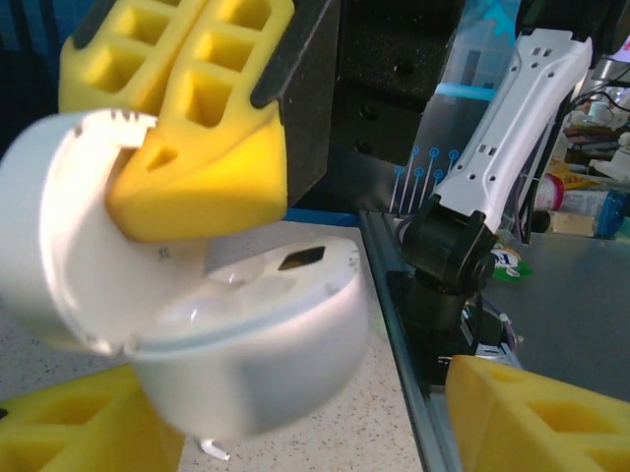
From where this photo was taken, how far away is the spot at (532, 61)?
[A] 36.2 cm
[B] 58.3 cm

[A]

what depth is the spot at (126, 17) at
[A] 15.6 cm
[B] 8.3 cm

[B]

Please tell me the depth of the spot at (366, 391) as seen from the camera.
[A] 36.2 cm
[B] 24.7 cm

[A]

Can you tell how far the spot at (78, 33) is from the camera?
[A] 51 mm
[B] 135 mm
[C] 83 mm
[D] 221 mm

[C]

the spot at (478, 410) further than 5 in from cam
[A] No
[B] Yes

[A]

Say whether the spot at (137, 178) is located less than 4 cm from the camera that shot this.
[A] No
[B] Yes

[A]

